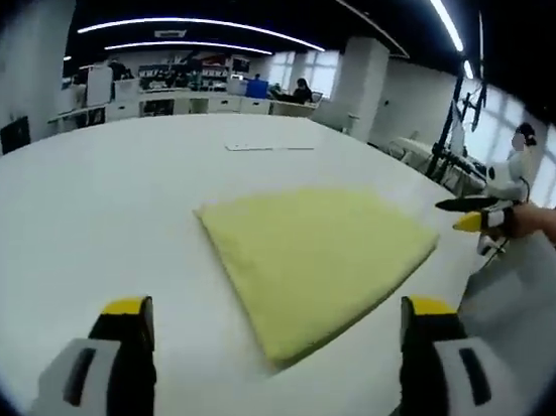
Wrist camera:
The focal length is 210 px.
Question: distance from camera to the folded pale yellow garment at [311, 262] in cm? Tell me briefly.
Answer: 23.8 centimeters.

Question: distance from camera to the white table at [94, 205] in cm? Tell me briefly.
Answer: 24.6 centimeters.

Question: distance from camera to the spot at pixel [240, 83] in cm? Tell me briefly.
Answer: 252.7 centimeters.

